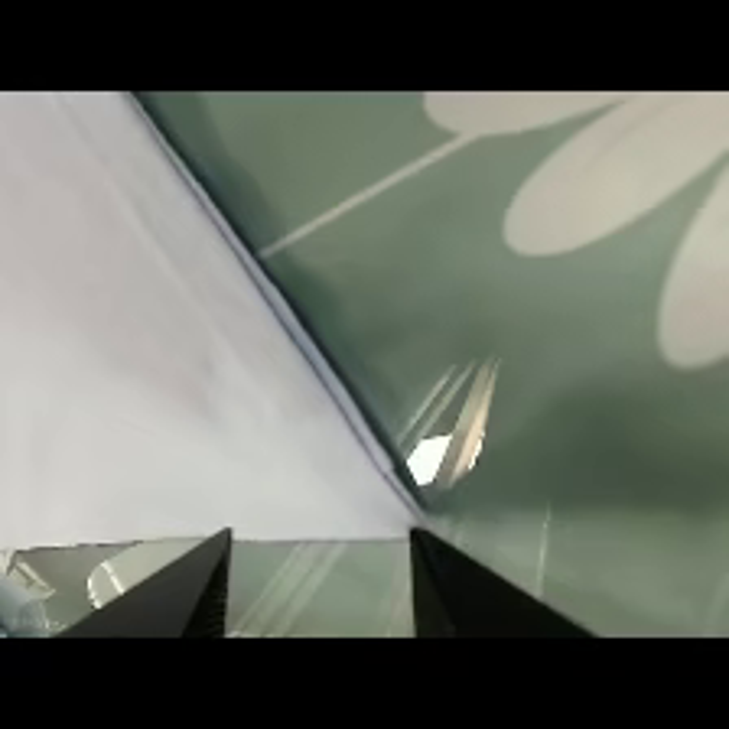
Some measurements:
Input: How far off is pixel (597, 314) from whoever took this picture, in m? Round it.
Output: Roughly 0.13 m.
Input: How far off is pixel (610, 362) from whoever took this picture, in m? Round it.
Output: Roughly 0.13 m.
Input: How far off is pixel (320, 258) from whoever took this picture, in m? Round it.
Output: Roughly 0.15 m.
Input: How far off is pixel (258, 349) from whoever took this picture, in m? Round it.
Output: Roughly 0.18 m.
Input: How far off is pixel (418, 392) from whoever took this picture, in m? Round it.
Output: Roughly 0.16 m.
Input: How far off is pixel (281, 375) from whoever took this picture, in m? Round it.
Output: Roughly 0.18 m.
